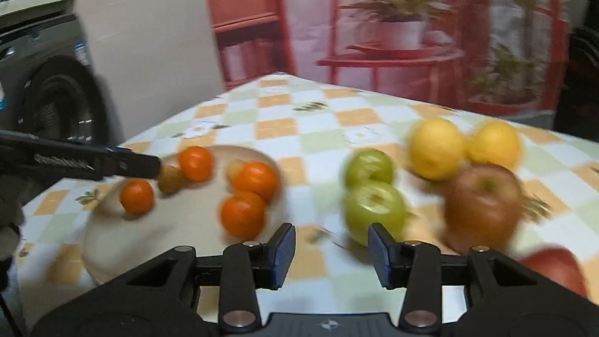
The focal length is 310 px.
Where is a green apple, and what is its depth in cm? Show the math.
Position in the image: (369, 202)
Endpoints: (344, 216), (406, 207)
Span in pixels = √((406 − 344)² + (216 − 207)²) = 63 px
Physical span ≈ 4.2 cm
Depth = focal length × physical span / span in pixels = 310 × 4.2 / 63 = 20.7 cm
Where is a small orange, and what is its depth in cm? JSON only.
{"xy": [242, 212], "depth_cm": 21.8}
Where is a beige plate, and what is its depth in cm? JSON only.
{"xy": [116, 243], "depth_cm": 22.4}
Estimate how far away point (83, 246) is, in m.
0.192
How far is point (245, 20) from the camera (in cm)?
76.3
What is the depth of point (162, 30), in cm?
100.7
